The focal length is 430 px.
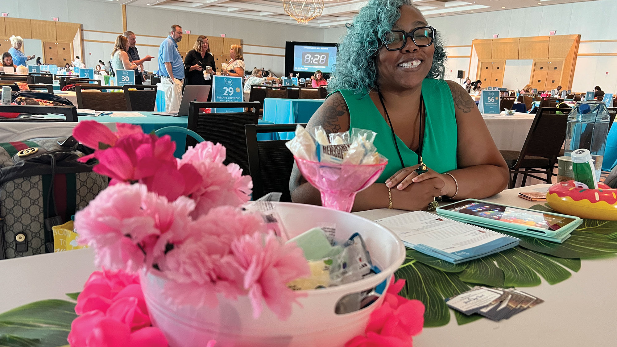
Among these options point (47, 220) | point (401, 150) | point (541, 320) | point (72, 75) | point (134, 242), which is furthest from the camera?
point (72, 75)

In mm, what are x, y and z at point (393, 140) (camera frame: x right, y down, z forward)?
(308, -118, 1550)

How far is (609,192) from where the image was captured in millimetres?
1140

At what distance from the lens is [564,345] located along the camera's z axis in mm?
554

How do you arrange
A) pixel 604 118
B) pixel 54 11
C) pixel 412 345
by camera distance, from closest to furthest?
pixel 412 345 → pixel 604 118 → pixel 54 11

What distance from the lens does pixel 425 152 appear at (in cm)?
157

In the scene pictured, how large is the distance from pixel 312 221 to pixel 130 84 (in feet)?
18.4

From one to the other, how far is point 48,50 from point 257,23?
9070 mm

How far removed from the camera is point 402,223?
1.00 m

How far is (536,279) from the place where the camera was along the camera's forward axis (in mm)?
753

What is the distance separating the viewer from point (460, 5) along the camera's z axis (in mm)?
15359

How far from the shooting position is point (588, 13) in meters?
13.8

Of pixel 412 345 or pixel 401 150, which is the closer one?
pixel 412 345

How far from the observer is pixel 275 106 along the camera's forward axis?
535 centimetres

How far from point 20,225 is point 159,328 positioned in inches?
42.0

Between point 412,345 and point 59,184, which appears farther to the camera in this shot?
point 59,184

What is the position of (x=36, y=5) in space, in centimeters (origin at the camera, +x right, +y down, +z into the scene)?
(-1035, -638, 1634)

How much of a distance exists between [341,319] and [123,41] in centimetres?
737

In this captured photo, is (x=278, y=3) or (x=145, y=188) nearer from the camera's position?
(x=145, y=188)

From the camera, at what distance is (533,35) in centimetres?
1523

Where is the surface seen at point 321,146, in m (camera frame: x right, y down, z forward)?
(0.02, -0.04, 0.70)

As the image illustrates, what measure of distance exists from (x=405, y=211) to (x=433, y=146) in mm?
504

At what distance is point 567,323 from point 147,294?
57cm
